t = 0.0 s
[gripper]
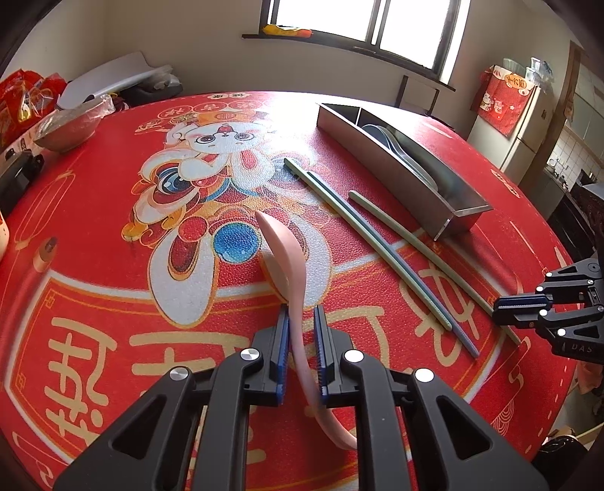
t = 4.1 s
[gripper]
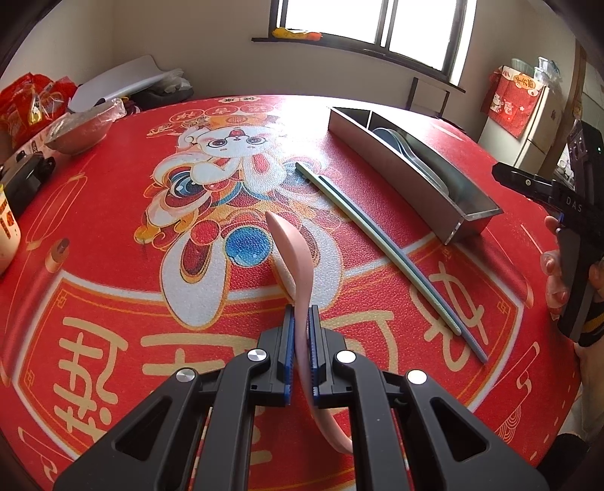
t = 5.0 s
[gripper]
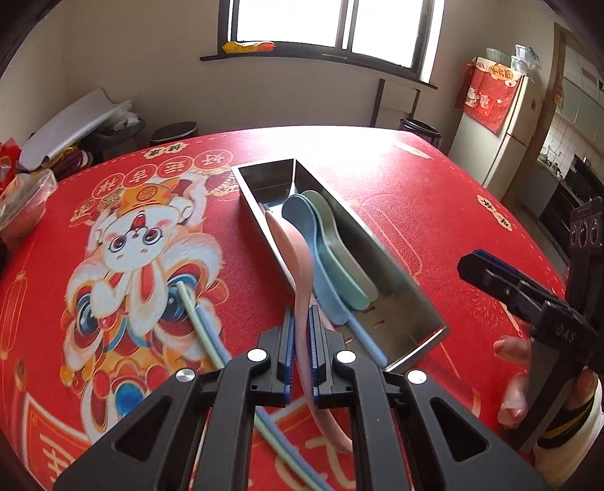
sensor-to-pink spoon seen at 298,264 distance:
12 cm.
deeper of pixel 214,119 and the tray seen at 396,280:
Pixel 214,119.
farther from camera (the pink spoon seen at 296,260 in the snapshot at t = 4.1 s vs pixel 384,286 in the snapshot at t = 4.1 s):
Pixel 384,286 in the snapshot at t = 4.1 s.
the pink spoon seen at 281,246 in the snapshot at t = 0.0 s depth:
13 cm.
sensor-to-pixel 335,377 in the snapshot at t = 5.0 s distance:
7 cm.
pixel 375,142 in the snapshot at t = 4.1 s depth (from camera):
25 cm.
